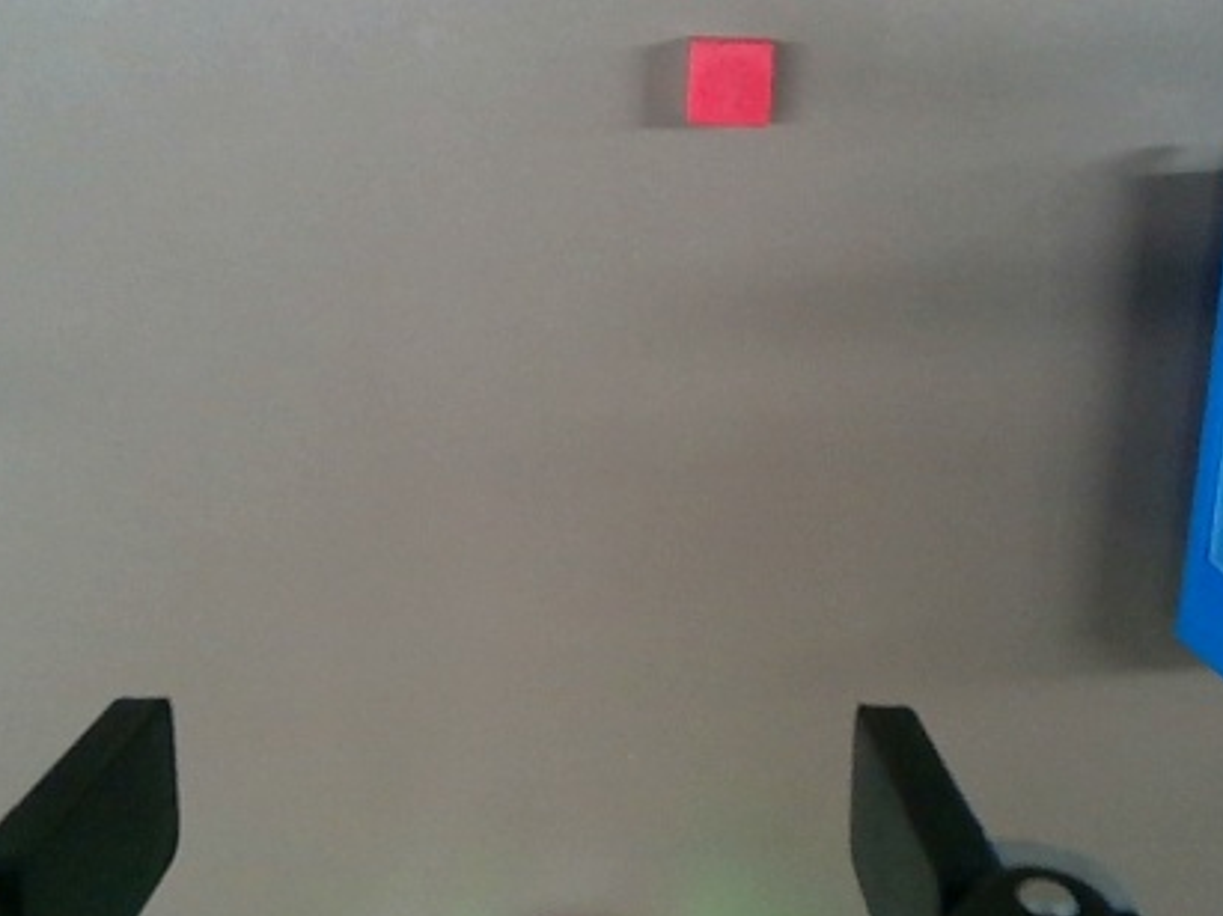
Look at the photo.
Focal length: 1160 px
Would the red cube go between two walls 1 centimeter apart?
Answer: No
